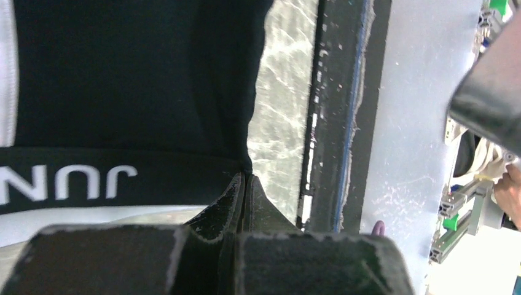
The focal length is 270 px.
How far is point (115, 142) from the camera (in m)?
0.136
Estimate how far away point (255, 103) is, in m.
0.205
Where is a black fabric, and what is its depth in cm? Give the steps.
Pixel: (140, 67)
Opposite edges: (19, 86), (254, 86)
Span in pixels = 254 - 19 = 235 px
Actual span ≈ 12.2 cm
Distance = focal length · actual span / span in pixels = 270 · 12.2 / 235 = 14.0 cm
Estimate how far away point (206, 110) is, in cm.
16.8
